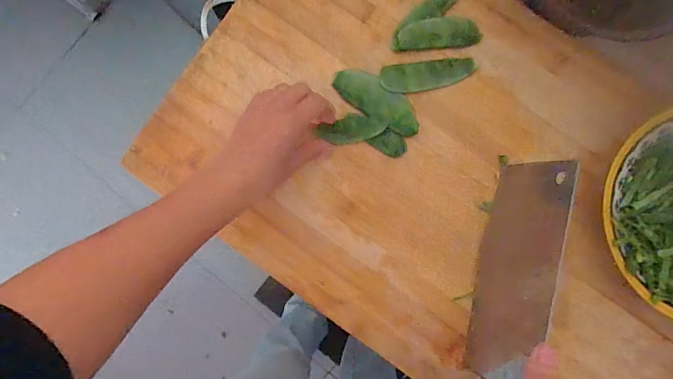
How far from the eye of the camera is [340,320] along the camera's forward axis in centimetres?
38.7

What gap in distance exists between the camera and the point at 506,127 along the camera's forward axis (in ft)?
1.320

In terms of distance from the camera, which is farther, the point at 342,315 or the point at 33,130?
the point at 33,130

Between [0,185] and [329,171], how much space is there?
1297 millimetres

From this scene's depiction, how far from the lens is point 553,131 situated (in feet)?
1.315

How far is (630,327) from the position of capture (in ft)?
1.261

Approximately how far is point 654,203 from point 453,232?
0.169 m

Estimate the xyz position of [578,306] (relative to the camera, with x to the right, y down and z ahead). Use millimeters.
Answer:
(229, 111, 387)

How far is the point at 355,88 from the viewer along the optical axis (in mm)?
399

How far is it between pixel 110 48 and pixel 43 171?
438 millimetres

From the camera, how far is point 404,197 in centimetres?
40.1

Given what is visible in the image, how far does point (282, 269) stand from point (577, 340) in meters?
0.288

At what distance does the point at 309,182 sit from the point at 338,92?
0.094m

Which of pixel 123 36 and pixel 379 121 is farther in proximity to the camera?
pixel 123 36

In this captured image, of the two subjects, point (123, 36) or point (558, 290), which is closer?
point (558, 290)

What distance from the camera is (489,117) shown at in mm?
405

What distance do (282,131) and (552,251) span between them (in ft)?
0.926

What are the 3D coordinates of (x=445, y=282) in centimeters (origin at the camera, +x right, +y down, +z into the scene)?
(10.5, 9.0, 39.4)

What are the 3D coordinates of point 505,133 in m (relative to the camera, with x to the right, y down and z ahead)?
(0.166, -0.055, 0.402)

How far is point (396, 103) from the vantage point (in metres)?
0.396

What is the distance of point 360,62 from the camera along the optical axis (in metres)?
0.402
